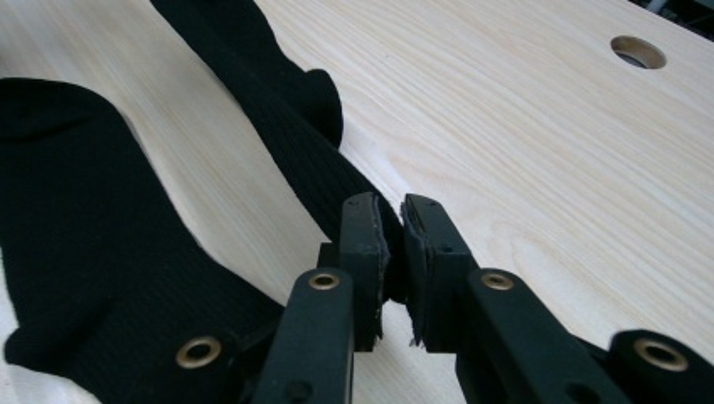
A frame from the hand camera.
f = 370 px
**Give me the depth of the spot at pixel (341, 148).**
23.8 cm

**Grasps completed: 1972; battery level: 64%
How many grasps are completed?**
1972 grasps

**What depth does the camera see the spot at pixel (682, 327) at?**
19.6 cm

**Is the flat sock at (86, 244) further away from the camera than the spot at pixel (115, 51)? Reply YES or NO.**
NO

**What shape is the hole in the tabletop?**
Round

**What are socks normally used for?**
Covering and warming the feet

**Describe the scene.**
A black two-fingered gripper reaches over a pale wood-grain table. Two dark ribbed socks lie on the table, one on the left and one stretching from the top toward the gripper's fingertips. A hole in the tabletop is visible at the upper right.

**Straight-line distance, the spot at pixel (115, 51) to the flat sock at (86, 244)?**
16.3 cm

